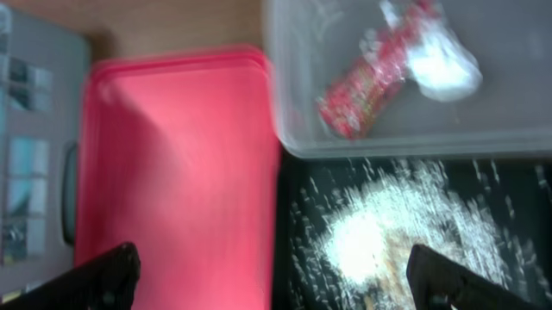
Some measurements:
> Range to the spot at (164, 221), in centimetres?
36.5 cm.
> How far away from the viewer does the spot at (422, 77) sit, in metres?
Roughly 0.253 m from the viewpoint.
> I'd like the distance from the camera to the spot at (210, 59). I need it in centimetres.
Looks like 34.5 cm.
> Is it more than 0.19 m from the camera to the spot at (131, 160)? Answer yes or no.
Yes
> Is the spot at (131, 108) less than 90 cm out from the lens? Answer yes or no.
Yes
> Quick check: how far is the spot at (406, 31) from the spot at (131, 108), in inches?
They're about 13.8 in apart.
